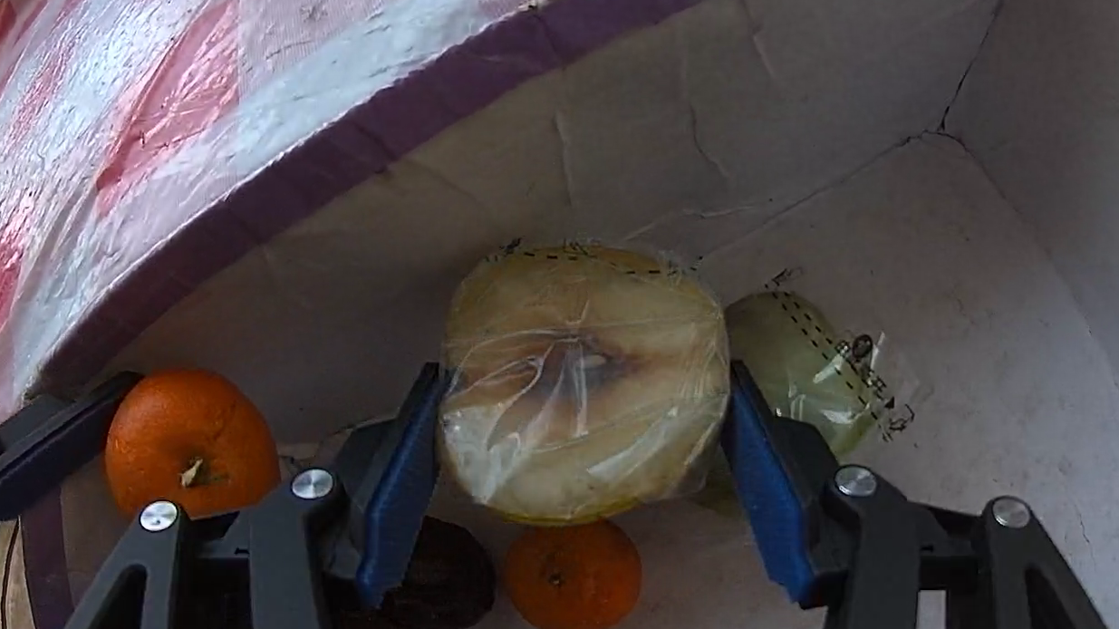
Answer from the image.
(1) which direction does the wrapped green fruit at [815, 375] need to be dragged to reach the plastic-wrapped cut yellow fruit at [583, 380], right or left?
Solution: left
(2) In this gripper camera view, is the plastic-wrapped cut yellow fruit at [583, 380] narrow enough to fit between fingers that open to 9.9 cm?
Solution: yes
